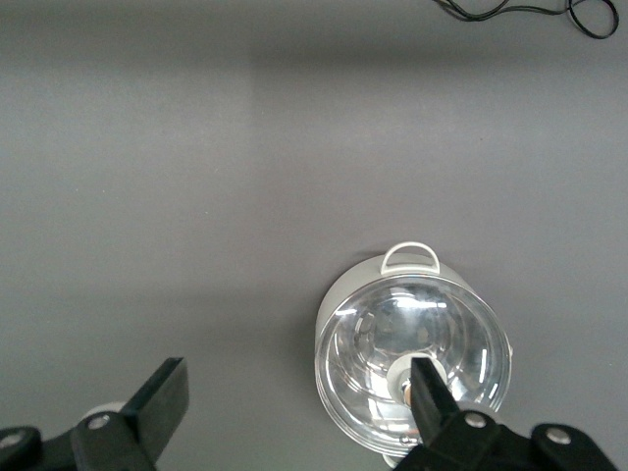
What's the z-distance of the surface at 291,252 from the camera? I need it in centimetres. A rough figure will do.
59 cm
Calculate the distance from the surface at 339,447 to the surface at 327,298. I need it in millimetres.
279 mm
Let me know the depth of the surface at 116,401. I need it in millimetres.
634 mm
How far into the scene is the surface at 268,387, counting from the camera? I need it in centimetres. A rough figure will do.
62 cm
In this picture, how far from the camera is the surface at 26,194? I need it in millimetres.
588 mm
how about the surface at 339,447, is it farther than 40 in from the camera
no
